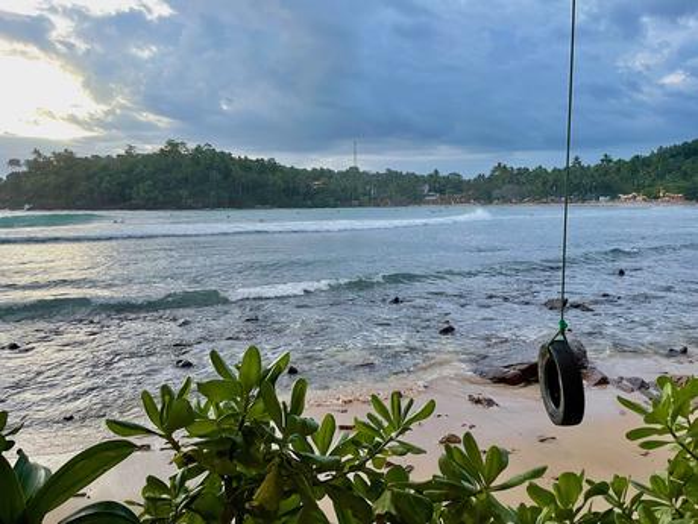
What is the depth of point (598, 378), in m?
5.758
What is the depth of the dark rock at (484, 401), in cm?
524.2
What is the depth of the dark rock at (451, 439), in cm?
422.1
